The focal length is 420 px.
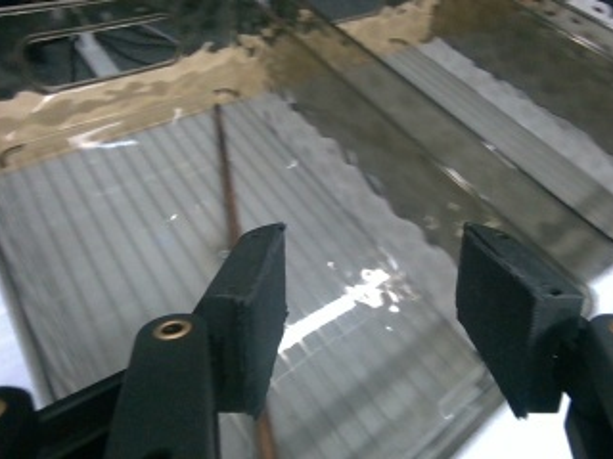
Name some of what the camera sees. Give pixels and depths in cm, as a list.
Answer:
- brown chopstick (225, 176): 25.2 cm

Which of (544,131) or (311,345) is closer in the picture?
(311,345)

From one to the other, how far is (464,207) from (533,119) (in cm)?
20.4

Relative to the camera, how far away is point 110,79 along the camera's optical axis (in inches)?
9.98

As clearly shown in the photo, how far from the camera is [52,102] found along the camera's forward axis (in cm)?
24.4

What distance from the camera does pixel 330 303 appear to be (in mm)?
208

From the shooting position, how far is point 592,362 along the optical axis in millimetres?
61

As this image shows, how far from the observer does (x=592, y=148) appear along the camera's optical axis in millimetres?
292

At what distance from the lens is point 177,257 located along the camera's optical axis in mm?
216

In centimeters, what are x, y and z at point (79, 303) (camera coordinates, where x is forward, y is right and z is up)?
(19.6, -10.3, -3.4)

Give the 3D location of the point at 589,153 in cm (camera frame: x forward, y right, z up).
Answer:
(29.5, 21.1, 5.7)

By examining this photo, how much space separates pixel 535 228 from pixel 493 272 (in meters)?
0.115

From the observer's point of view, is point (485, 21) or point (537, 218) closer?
point (537, 218)

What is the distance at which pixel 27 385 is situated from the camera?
175 millimetres

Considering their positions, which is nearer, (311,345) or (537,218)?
(537,218)

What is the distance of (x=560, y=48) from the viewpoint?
293 mm

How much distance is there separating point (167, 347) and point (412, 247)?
0.163m

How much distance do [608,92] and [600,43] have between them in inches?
1.41
